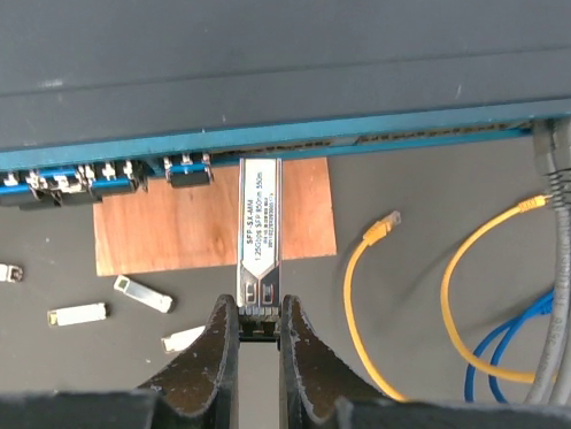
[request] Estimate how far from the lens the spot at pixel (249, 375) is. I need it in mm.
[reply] 82 millimetres
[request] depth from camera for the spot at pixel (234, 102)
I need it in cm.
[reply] 13.4 centimetres
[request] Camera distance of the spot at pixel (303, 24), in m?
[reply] 0.138 metres
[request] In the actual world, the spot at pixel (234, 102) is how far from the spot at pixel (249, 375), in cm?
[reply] 8.2 centimetres
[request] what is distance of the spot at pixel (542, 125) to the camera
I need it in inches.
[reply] 6.7 inches
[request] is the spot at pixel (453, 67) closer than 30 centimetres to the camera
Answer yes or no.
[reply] yes
